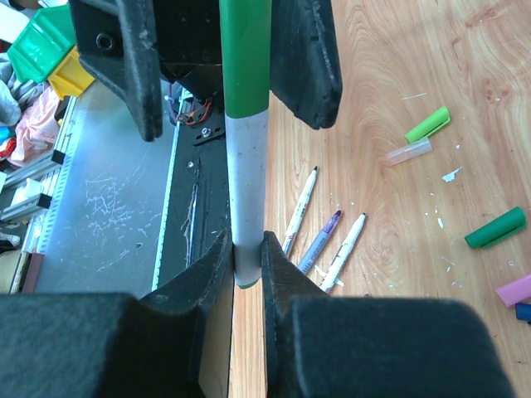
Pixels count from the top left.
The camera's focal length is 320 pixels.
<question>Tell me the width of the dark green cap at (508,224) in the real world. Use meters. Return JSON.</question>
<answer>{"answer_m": 0.016}</answer>
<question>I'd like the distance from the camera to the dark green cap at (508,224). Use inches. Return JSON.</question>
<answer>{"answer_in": 9.1}</answer>
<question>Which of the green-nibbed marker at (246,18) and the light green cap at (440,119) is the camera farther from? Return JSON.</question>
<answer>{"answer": "light green cap"}</answer>
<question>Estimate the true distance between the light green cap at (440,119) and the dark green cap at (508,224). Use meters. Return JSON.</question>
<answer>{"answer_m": 0.107}</answer>
